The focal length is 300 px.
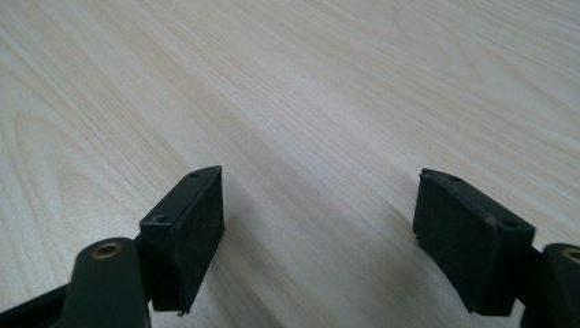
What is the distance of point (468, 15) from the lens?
168 mm

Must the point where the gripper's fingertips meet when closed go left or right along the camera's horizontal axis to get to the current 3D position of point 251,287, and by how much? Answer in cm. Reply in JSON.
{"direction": "left", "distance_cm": 2.1}

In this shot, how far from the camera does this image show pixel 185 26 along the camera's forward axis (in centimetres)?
16.0

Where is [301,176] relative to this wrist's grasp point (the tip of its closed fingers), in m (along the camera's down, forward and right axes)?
(-0.001, 0.003, -0.004)

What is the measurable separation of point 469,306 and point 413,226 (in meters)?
0.040

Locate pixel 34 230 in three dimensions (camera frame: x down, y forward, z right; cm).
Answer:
(2.3, 10.3, -8.9)

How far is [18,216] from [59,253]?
23 mm

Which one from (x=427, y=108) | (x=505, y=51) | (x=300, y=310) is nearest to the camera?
(x=300, y=310)

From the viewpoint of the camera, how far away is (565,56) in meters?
0.152

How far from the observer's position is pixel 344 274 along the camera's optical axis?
9.7cm

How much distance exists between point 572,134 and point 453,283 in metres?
0.107

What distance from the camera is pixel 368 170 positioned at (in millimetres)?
117

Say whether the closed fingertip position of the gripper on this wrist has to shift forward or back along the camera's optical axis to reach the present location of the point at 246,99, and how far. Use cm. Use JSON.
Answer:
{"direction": "forward", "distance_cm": 2.2}

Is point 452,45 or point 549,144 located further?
point 452,45

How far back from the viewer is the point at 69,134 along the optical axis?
0.405 feet

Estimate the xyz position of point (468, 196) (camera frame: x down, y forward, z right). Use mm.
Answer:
(8, 69, 42)

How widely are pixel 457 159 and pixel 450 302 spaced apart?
5.6 cm

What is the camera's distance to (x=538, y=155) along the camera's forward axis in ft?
0.398

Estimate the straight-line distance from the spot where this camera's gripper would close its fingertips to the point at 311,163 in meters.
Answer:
0.009

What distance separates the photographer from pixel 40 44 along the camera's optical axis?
15.1 cm

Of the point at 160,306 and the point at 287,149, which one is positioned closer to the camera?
the point at 160,306

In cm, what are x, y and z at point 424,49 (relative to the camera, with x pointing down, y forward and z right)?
(-5.9, 15.3, 7.0)

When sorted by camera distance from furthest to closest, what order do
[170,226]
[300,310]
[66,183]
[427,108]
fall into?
1. [427,108]
2. [66,183]
3. [300,310]
4. [170,226]

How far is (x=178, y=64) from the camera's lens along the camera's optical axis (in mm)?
145

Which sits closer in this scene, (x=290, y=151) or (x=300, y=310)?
(x=300, y=310)

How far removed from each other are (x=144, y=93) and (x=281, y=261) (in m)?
0.098

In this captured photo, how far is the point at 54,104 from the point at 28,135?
18mm
